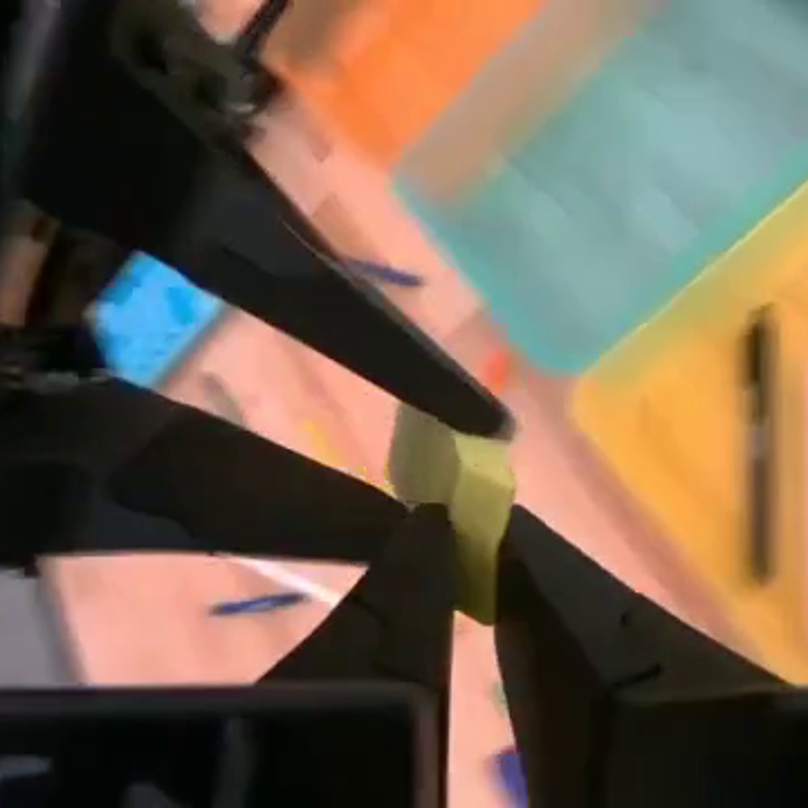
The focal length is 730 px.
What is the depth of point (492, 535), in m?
0.10
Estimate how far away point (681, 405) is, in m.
0.40
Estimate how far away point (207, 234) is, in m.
0.10
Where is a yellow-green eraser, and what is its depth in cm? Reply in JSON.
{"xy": [452, 470], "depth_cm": 10.5}
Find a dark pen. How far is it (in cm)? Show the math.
Position in the image: (761, 337)
Opposite edges: (759, 310), (759, 582)
Apparent span = 582 − 310 = 272 px
Physical span ≈ 14.1 cm
Distance from the camera = focal length × physical span ÷ apparent span = 730 × 14.1 ÷ 272 = 37.8 cm
